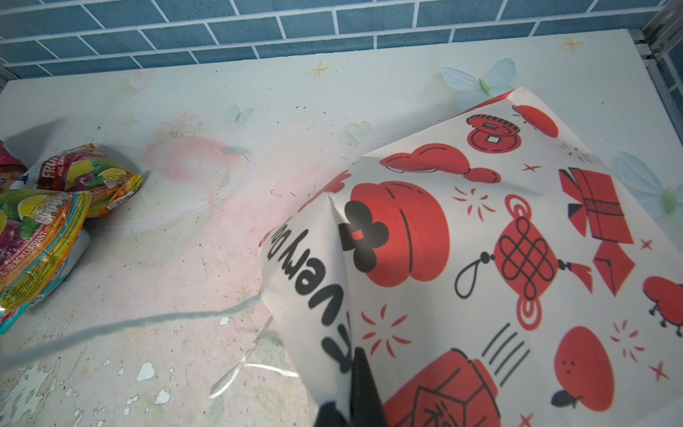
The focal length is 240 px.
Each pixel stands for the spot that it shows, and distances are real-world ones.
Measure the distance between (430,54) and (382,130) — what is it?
0.487ft

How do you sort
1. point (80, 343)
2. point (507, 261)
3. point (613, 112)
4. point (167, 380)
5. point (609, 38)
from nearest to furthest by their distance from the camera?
point (507, 261), point (167, 380), point (80, 343), point (613, 112), point (609, 38)

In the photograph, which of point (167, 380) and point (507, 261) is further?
point (167, 380)

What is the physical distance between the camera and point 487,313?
12.8 cm

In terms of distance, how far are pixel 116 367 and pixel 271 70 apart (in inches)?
17.19

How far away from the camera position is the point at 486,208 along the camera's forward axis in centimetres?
14.2

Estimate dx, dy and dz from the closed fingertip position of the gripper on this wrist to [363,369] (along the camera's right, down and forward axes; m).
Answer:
(0.006, -0.005, -0.014)

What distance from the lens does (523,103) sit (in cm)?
22.2

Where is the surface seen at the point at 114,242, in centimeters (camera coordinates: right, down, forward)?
(-31.9, 2.3, 32.8)

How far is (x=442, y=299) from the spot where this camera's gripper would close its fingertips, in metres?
0.06

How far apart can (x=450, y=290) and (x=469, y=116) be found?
0.502 ft

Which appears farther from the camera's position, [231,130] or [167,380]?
[231,130]

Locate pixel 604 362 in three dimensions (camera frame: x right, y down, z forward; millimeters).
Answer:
(148, 75, 138)

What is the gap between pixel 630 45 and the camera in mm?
343

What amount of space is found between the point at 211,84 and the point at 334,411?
1.612ft

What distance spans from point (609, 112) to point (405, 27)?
0.991 ft

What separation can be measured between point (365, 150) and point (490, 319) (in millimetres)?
256

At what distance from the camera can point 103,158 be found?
32.4cm

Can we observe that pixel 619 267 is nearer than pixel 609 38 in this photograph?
Yes

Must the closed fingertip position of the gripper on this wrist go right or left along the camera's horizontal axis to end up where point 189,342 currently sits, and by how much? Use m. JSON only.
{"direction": "left", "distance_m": 0.179}

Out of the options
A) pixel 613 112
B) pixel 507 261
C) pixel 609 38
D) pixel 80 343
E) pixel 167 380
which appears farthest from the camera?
pixel 609 38

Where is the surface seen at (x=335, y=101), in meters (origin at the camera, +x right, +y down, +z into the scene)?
(-0.018, -0.173, 0.366)

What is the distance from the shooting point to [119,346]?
0.28 metres

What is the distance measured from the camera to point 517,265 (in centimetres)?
13.8

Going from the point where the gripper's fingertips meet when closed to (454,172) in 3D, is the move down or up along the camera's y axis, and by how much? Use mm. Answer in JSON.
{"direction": "up", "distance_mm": 82}

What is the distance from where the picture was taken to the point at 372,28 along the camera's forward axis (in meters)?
0.39

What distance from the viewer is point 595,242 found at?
0.16 m
